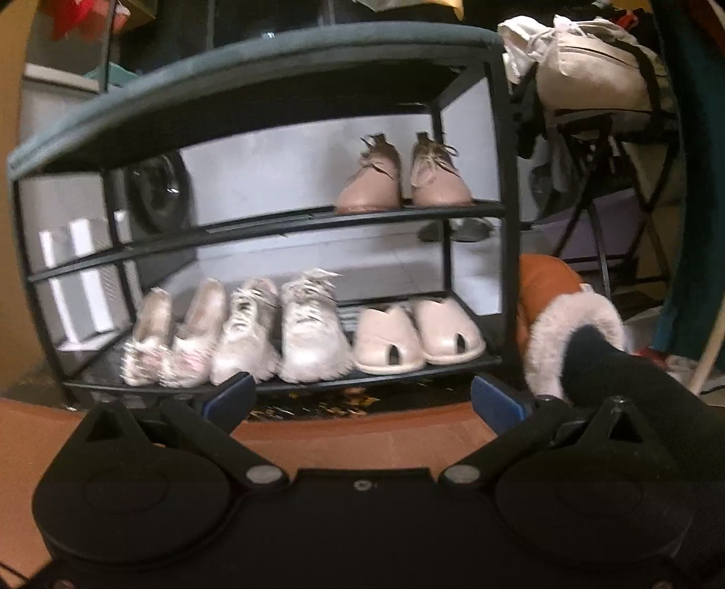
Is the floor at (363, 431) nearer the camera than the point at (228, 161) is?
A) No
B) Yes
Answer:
B
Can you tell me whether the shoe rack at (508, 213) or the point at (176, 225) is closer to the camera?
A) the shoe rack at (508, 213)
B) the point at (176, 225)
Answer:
A
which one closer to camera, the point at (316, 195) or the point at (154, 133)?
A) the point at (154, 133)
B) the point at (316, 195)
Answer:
A
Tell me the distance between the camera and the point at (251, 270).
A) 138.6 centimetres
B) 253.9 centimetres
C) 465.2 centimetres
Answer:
A
